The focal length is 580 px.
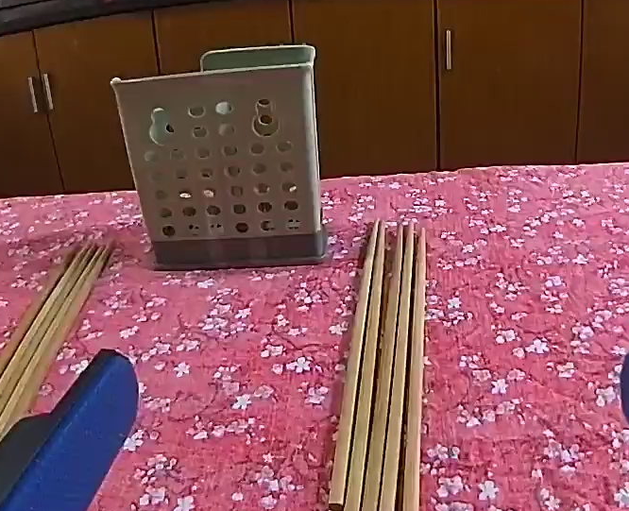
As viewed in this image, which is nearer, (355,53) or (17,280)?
(17,280)

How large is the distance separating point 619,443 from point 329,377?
154mm

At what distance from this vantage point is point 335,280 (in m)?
0.40

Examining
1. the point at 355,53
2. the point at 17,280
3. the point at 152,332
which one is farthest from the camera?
the point at 355,53

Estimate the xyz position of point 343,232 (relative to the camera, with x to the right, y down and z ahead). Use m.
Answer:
(0.022, -0.018, 0.455)

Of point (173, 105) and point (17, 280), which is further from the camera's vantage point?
point (17, 280)

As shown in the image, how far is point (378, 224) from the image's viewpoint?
45.2 cm

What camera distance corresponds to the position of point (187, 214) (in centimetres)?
40.7

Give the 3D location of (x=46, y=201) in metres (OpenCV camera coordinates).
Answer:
(-0.278, -0.048, 0.558)

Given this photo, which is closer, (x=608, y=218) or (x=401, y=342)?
(x=401, y=342)

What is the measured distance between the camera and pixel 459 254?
0.41 metres

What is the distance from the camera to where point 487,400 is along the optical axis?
0.922ft

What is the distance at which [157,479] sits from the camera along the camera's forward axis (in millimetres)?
256

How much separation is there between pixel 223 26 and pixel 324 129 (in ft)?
1.31

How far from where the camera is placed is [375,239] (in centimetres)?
43.0

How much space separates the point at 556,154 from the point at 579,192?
48.91 inches

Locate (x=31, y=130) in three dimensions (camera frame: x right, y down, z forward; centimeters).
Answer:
(-88.4, -35.7, 162.8)

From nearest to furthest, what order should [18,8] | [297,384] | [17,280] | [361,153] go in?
[297,384], [17,280], [361,153], [18,8]

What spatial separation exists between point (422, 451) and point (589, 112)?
5.102 feet

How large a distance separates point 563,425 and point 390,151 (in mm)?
1417

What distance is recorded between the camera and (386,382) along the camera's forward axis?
11.75 inches

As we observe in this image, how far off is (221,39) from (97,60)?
374 mm

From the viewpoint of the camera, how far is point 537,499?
22.4cm
